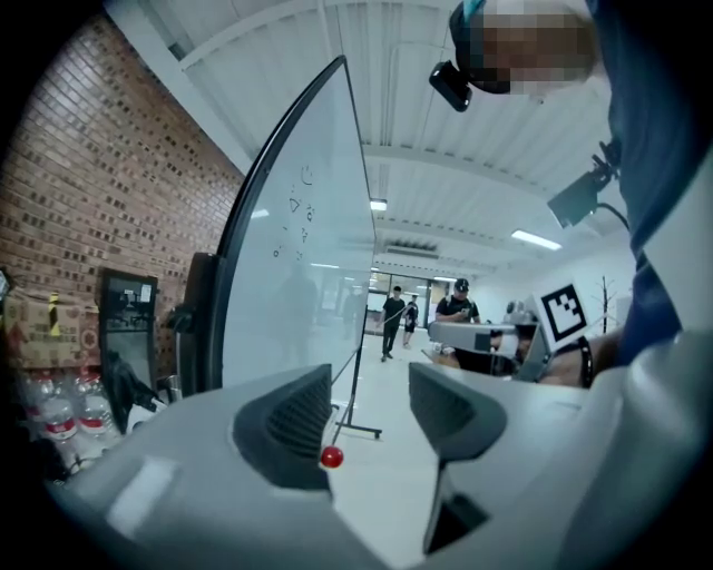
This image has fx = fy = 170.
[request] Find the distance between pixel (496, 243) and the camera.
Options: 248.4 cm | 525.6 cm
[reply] 248.4 cm
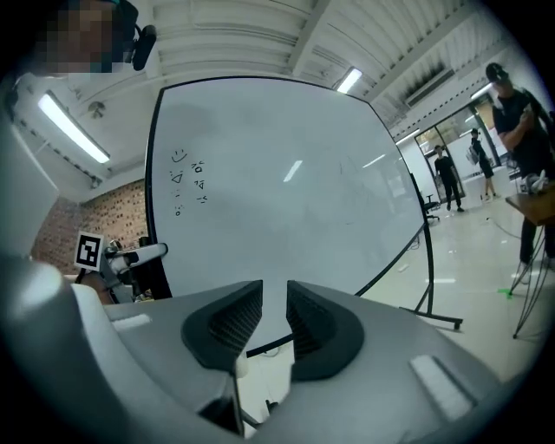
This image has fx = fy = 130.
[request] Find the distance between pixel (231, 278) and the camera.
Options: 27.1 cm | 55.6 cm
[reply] 27.1 cm
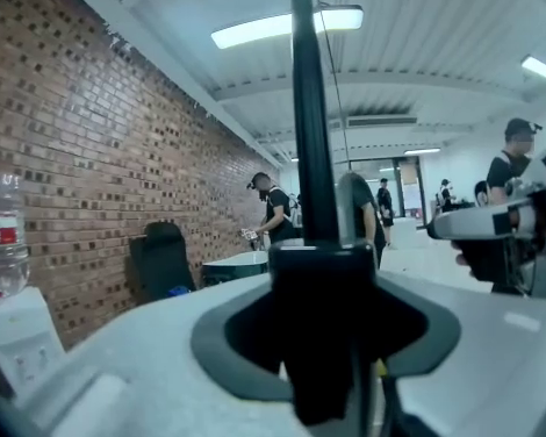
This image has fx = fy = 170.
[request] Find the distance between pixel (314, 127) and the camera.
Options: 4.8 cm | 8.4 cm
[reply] 8.4 cm
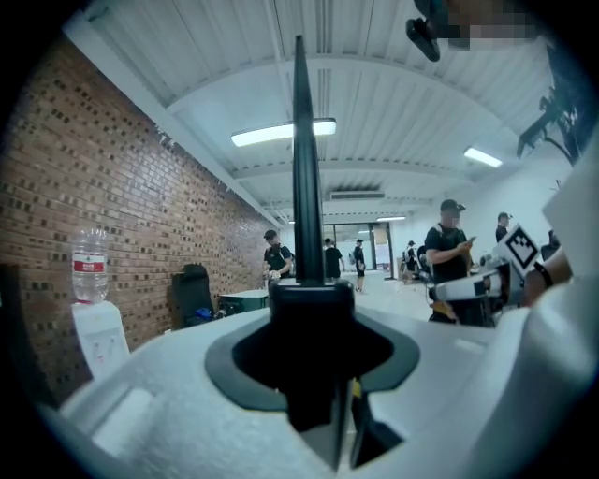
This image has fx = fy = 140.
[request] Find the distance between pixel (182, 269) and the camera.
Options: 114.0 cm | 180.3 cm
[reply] 114.0 cm
